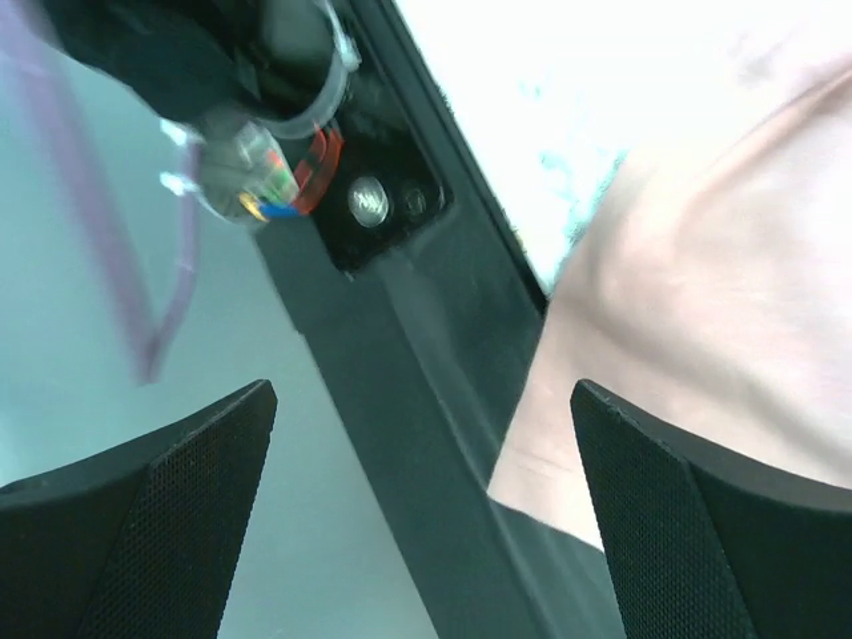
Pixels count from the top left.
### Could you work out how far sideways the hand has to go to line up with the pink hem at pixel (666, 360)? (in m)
0.094 to the right

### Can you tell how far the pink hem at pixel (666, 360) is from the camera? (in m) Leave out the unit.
0.201

